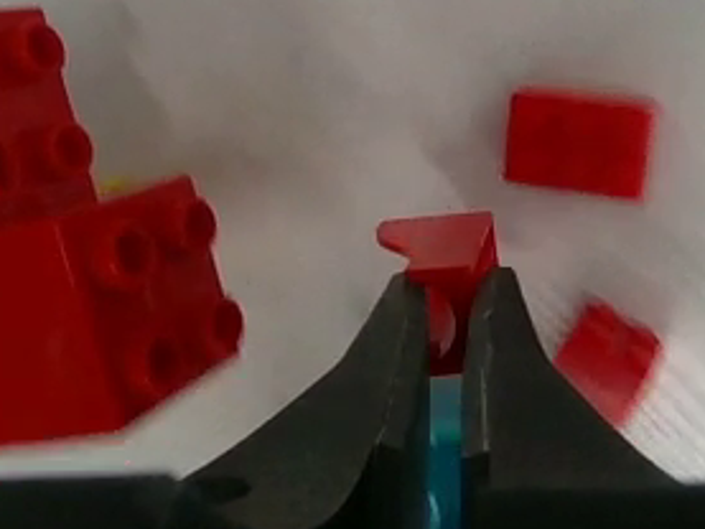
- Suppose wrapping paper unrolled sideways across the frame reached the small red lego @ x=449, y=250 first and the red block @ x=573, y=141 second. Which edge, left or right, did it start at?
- left
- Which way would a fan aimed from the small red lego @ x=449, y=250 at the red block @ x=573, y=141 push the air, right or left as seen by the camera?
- right
